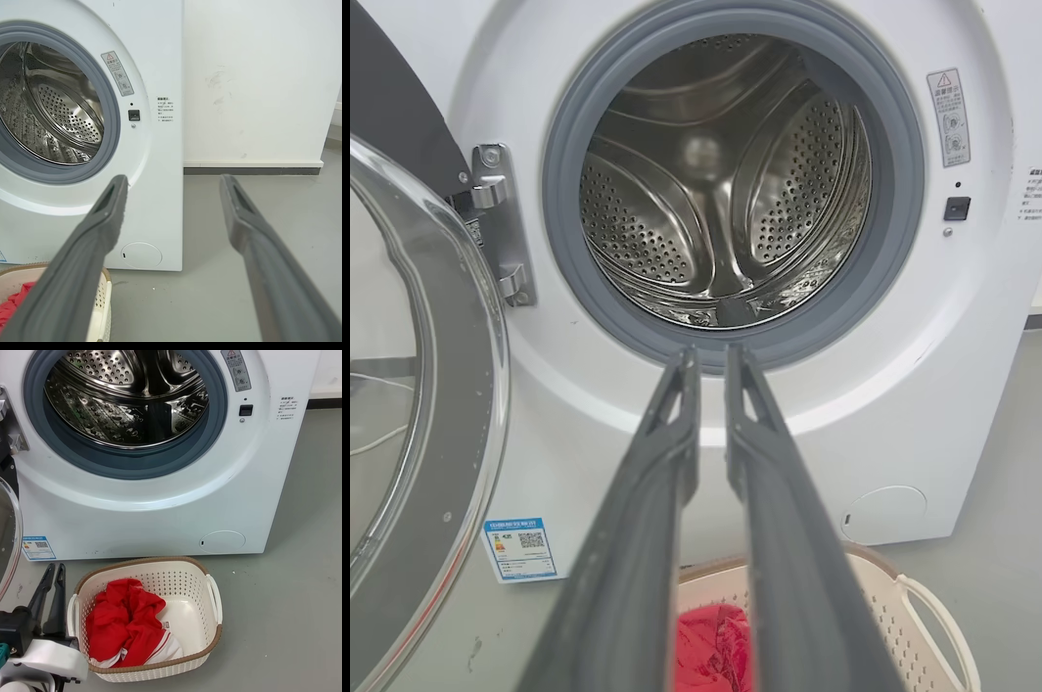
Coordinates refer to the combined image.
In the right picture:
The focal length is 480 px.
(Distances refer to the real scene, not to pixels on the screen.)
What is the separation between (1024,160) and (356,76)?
49.0 cm

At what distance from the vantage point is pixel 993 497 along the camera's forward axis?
745 mm

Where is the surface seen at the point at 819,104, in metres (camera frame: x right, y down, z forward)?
(0.187, -0.369, 0.715)

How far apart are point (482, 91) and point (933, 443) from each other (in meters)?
0.572

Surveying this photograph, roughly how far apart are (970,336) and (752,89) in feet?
1.561

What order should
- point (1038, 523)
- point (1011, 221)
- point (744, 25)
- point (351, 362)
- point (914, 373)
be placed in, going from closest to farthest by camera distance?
point (351, 362)
point (744, 25)
point (1011, 221)
point (914, 373)
point (1038, 523)

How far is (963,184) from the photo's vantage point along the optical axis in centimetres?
42.2

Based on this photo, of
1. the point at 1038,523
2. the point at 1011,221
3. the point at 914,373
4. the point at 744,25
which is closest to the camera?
the point at 744,25

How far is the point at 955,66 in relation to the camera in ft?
1.223

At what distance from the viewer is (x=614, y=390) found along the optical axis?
1.668ft

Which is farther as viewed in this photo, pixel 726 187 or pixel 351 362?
pixel 726 187

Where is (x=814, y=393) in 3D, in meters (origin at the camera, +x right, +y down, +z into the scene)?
(0.129, 0.053, 0.524)

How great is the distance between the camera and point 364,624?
28.7 cm

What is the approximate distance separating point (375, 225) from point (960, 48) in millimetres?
435

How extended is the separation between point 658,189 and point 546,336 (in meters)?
0.386

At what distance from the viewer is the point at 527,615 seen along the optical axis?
61.9cm

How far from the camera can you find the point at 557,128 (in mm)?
386

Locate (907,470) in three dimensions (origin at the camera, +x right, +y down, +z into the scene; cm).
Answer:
(25.5, 15.1, 57.5)

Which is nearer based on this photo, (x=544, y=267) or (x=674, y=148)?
(x=544, y=267)

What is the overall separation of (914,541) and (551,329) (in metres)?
0.584

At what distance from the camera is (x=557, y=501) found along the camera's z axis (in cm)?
55.7

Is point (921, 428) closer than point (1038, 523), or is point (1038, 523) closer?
point (921, 428)

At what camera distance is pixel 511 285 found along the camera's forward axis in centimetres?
42.1
